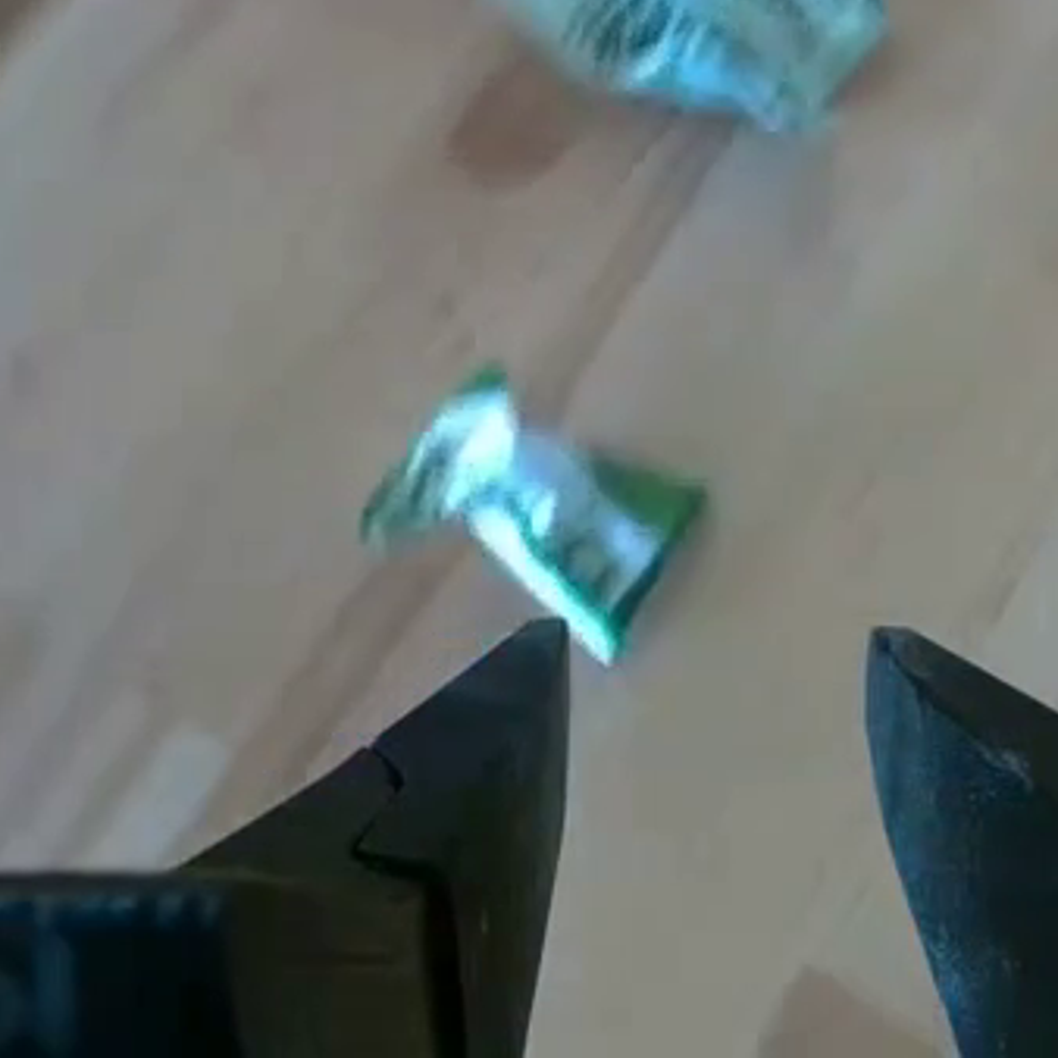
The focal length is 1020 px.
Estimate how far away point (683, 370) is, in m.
0.17
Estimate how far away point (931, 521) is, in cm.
17.9
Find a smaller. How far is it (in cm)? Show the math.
Pixel: (539, 527)
Edges: (411, 444), (656, 583)
Span in pixels = sqrt((656 - 411)**2 + (583 - 444)**2) = 282 px
True span ~ 4.4 cm
Depth = focal length * true span / span in pixels = 1020 * 4.4 / 282 = 15.9 cm
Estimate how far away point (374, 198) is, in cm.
16.3
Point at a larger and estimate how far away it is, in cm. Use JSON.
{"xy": [680, 7], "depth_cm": 16.9}
